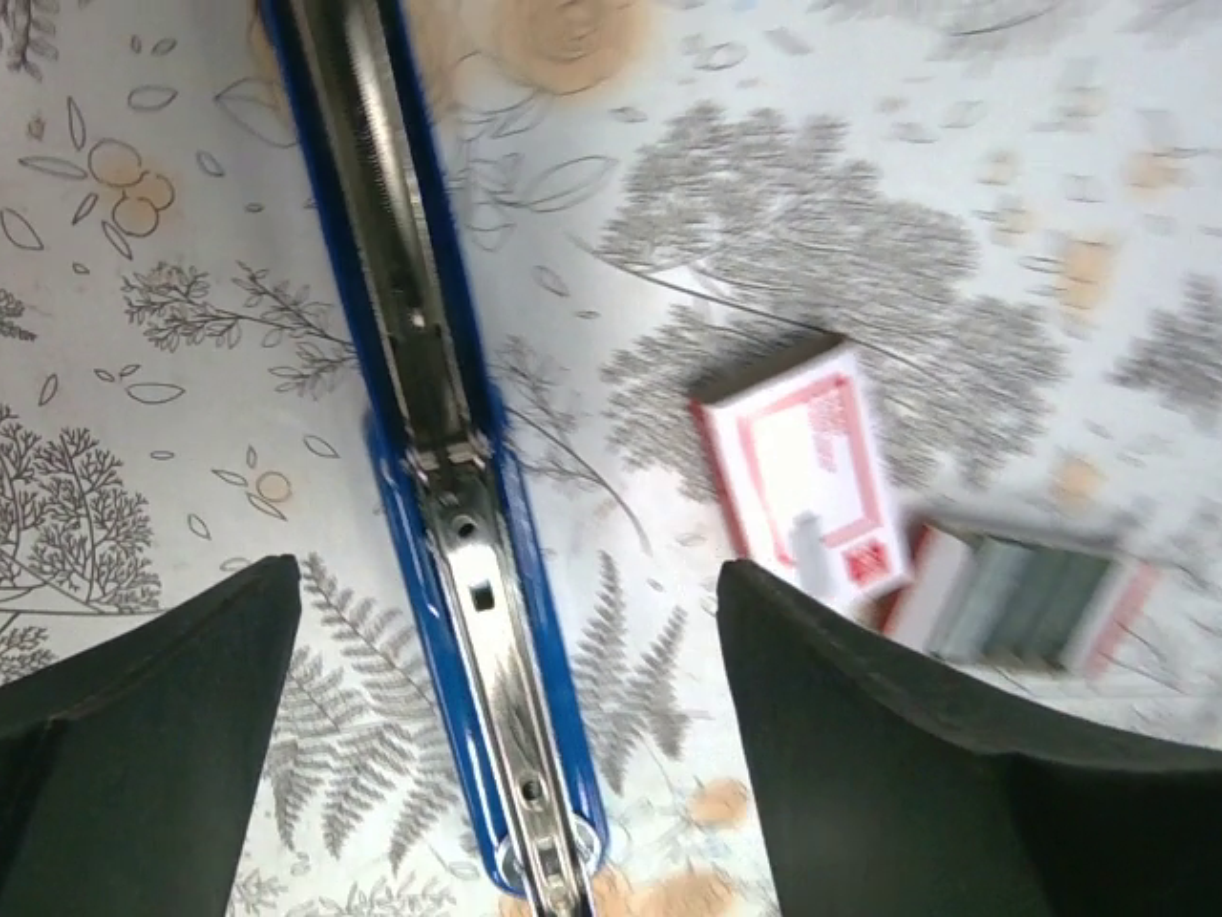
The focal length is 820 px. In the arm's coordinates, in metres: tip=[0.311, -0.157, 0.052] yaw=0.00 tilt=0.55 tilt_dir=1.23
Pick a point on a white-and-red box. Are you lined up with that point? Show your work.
White-and-red box: pixel (783, 419)
Spot straight below the gripper: (491, 525)
Offset right in the image ≈ 0.069 m
Offset up in the image ≈ 0.015 m
Image right, in the arm's axes = (cos(yaw), sin(yaw)) = (cos(0.00), sin(0.00)) = (1.000, 0.000)
Image up, in the arm's axes = (-sin(yaw), cos(yaw)) = (0.000, 1.000)
Move = offset right × image right + offset up × image up = 0.069 × (1.000, 0.000) + 0.015 × (0.000, 1.000) = (0.069, 0.015) m
Target = tip + move = (0.311, -0.157) + (0.069, 0.015) = (0.380, -0.142) m
Distance to move = √(0.069² + 0.015²) = 0.071 m
Lined up (within 0.02 m)? 0.071 ≥ 0.02, so no
